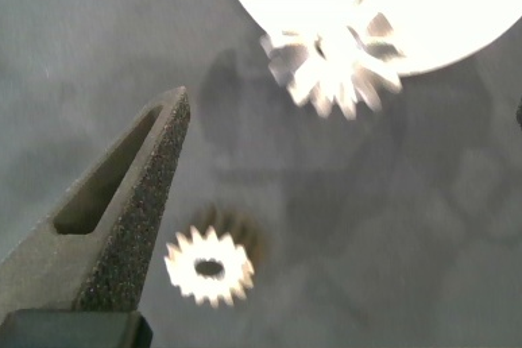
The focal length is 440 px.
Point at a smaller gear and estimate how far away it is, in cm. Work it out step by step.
Position in the image: (209, 267)
Endpoints: (166, 267), (252, 267)
Apparent size = 252 - 166 = 86 px
Physical size ~ 4.1 cm
Distance = focal length * physical size / apparent size = 440 * 4.1 / 86 = 21.0 cm
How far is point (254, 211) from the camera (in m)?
0.22
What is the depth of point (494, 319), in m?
0.23
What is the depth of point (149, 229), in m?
0.10
